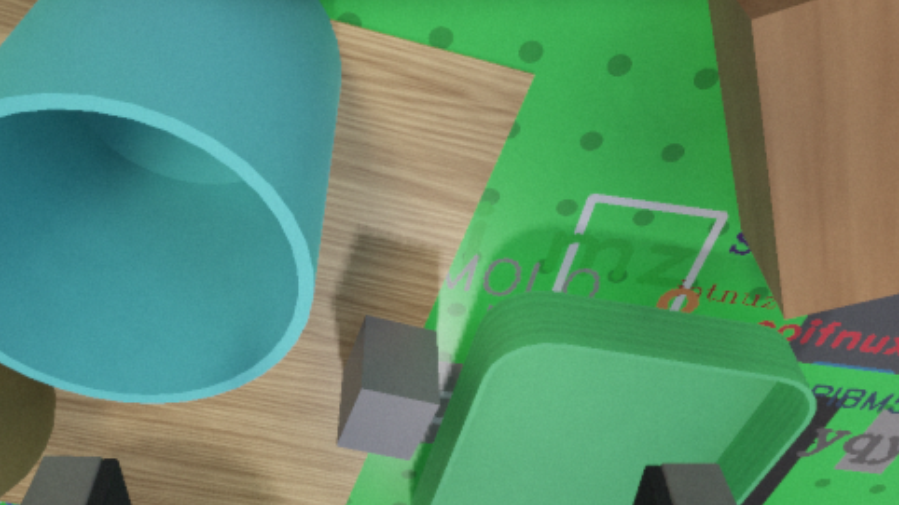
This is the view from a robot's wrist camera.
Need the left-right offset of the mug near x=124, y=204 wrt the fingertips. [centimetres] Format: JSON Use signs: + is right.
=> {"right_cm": -7.3}
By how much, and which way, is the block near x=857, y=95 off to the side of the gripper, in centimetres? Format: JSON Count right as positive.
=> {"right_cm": 10.6}
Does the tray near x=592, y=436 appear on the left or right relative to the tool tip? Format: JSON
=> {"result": "right"}
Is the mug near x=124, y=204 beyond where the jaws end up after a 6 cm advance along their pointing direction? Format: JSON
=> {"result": true}
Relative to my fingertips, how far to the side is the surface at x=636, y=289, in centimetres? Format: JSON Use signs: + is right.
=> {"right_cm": 8.4}
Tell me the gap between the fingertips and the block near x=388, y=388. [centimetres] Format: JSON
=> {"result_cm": 15.0}
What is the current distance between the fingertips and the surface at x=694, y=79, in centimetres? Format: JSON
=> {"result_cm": 16.1}
